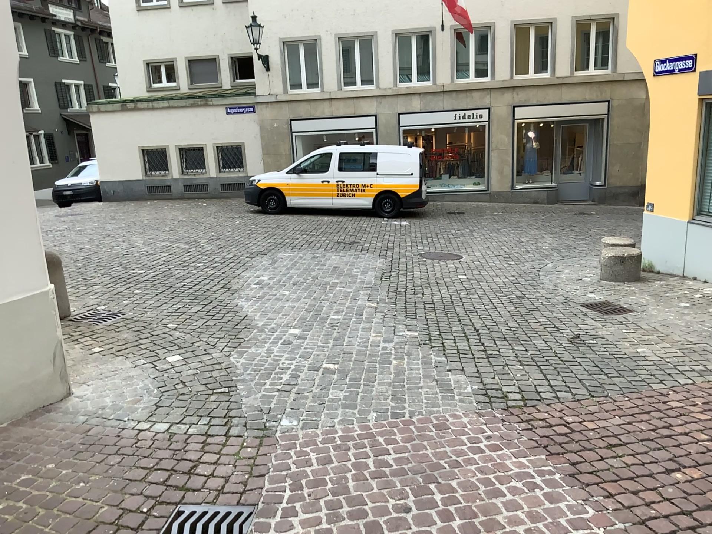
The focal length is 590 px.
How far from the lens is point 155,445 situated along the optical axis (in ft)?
10.8

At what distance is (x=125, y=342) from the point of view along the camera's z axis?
16.2 ft

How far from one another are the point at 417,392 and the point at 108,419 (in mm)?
1982

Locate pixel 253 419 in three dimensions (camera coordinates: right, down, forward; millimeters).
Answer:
(-593, 935, 3627)

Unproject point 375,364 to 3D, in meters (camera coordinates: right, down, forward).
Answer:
(0.20, 0.74, 4.54)

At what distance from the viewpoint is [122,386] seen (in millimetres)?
4070

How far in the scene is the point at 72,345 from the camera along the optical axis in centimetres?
485

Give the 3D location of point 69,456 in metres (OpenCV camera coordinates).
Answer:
(-1.49, 1.01, 3.16)

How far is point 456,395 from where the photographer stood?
13.1 ft

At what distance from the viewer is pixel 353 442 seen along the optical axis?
11.0 feet

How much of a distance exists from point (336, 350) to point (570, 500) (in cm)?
241

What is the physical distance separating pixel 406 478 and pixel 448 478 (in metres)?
0.21

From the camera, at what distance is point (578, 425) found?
353 cm

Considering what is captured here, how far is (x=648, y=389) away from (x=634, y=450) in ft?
3.36

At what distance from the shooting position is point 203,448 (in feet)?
10.8

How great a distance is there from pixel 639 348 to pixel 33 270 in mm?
4579

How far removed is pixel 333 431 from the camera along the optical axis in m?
3.50
